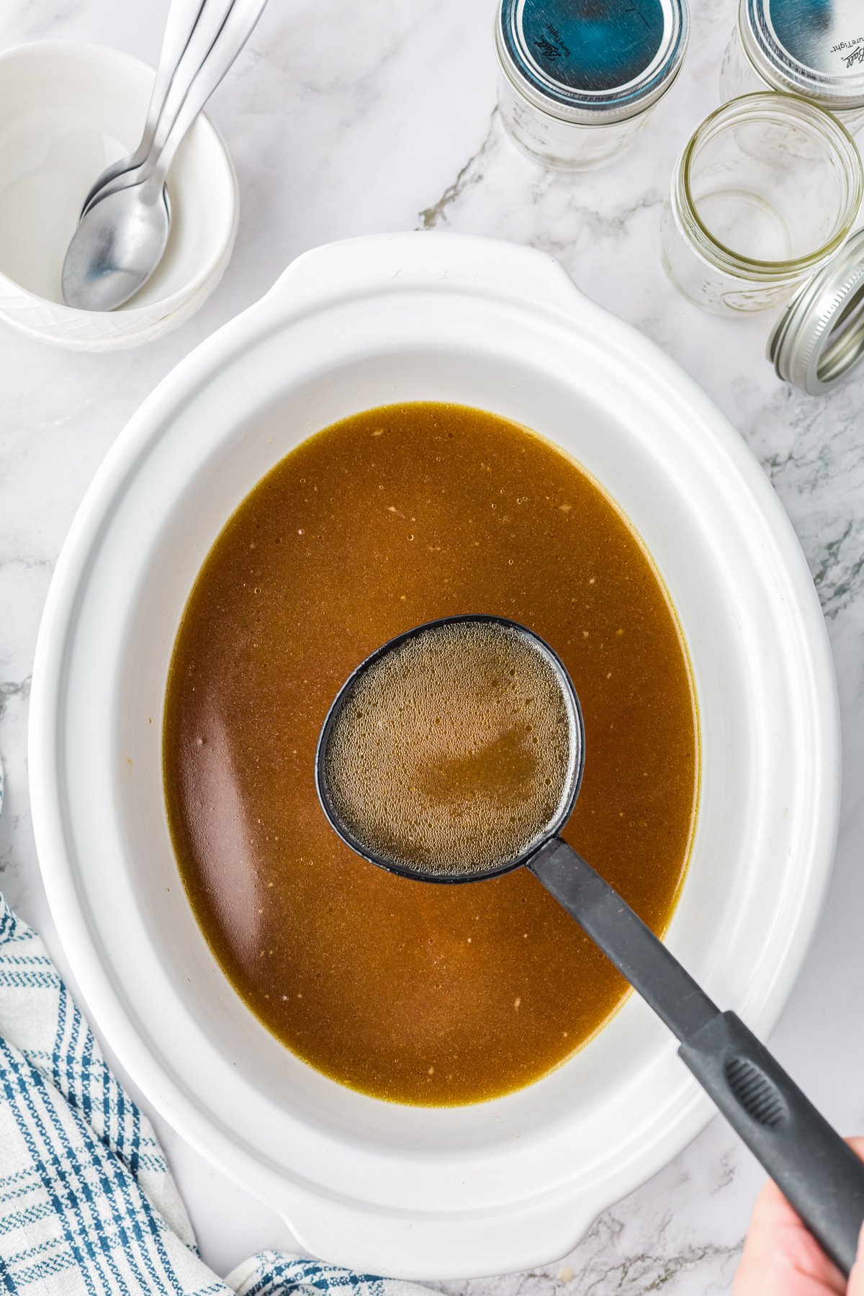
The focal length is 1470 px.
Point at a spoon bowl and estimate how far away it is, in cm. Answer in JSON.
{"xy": [117, 248], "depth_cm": 52.0}
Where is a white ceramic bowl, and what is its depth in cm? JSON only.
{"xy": [116, 747], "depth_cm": 49.3}
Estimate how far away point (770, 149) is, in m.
0.523
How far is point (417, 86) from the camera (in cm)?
53.4
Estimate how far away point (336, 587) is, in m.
0.520
